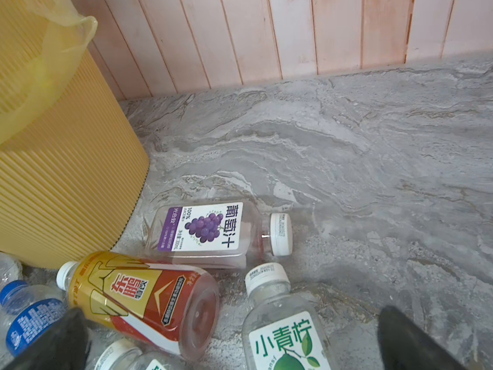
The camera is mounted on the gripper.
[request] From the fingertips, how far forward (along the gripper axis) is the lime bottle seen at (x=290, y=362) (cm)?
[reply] About 6.7 centimetres
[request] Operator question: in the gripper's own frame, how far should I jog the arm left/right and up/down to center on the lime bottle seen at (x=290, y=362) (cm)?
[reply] 4.6 centimetres right, then 13.7 centimetres down
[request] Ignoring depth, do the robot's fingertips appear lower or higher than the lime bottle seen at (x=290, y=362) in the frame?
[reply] Higher
